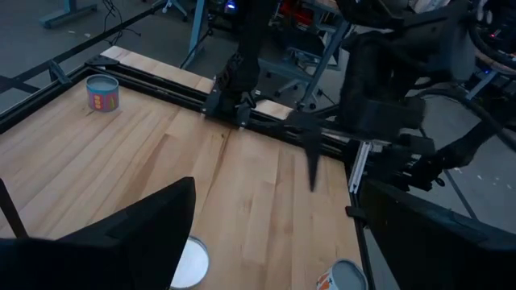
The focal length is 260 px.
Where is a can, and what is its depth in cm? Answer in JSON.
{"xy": [101, 83], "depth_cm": 58.5}
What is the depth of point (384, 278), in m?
0.513
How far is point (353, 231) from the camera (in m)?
0.576
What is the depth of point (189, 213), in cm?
9.8
